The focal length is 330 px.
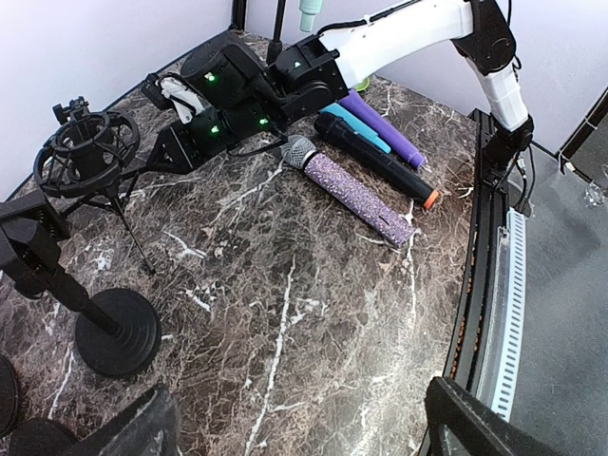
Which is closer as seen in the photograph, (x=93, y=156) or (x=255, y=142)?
(x=93, y=156)

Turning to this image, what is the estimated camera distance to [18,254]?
0.13 metres

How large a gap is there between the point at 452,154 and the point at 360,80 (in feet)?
1.21

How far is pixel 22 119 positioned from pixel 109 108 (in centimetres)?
19.8

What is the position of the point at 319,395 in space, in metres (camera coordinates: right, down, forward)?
(0.026, 0.185, 0.331)

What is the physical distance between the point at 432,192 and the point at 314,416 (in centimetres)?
37.0

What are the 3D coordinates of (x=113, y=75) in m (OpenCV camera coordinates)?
(-0.371, -0.313, 0.542)

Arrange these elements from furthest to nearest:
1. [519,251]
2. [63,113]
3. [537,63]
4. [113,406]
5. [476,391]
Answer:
[537,63] > [519,251] > [476,391] > [113,406] > [63,113]

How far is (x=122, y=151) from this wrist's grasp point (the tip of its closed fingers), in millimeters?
217

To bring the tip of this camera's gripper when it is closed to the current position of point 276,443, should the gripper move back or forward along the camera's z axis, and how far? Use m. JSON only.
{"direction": "forward", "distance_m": 0.203}

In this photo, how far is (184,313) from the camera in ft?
1.19

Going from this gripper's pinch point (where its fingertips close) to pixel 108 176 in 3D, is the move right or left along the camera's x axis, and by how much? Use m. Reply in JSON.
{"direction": "left", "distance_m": 0.139}

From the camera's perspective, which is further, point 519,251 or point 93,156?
point 519,251

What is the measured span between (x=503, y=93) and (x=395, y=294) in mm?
347

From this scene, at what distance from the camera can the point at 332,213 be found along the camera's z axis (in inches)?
18.63

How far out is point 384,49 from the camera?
31.0 cm

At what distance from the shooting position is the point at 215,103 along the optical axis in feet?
1.03

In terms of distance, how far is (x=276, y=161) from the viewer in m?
0.52

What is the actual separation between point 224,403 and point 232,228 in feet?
0.74

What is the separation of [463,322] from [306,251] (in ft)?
0.81

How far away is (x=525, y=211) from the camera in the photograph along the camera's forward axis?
548 millimetres

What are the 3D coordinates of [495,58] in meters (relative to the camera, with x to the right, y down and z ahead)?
(0.253, -0.217, 0.322)

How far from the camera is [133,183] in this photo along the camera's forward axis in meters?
0.41

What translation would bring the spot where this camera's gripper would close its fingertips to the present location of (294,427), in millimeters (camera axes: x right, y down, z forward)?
(-5, 159, 215)

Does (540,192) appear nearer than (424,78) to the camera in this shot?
Yes

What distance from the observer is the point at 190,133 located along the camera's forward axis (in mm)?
373

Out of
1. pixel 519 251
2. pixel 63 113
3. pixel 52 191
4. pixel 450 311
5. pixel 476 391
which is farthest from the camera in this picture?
pixel 519 251
